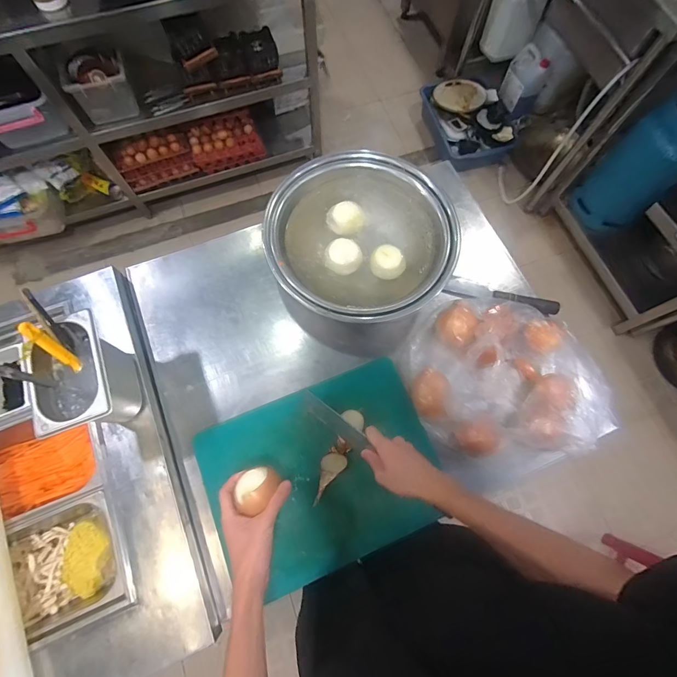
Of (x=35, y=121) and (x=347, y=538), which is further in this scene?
(x=35, y=121)

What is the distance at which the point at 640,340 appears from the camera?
1.501 metres

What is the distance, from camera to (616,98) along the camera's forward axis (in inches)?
47.95

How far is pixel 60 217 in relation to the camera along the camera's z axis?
1468 millimetres

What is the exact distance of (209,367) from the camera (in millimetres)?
699

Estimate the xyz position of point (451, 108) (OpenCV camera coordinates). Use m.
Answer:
(0.559, -1.135, 1.749)

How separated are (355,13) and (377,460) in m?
2.504

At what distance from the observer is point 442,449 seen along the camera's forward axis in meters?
0.640

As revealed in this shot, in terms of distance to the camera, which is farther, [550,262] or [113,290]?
[550,262]

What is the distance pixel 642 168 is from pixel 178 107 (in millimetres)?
1733

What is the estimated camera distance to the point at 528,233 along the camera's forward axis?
5.722 ft

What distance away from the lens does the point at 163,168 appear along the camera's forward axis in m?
1.511

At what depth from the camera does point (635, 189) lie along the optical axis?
4.401 feet

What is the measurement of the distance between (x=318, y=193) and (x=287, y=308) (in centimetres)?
24.1

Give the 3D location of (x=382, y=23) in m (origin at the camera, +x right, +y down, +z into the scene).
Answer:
(0.251, -1.795, 2.016)

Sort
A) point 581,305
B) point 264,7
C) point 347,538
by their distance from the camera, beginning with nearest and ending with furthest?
point 347,538 → point 264,7 → point 581,305

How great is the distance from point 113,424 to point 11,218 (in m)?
1.273

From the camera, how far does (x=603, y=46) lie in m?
1.204

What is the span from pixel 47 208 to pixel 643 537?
259.9cm

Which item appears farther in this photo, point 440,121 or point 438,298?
point 440,121

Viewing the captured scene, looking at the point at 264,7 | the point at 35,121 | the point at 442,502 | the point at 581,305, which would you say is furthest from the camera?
the point at 581,305

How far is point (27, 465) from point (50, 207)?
1.200m

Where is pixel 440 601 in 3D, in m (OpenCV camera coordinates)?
(0.156, 0.402, 0.542)
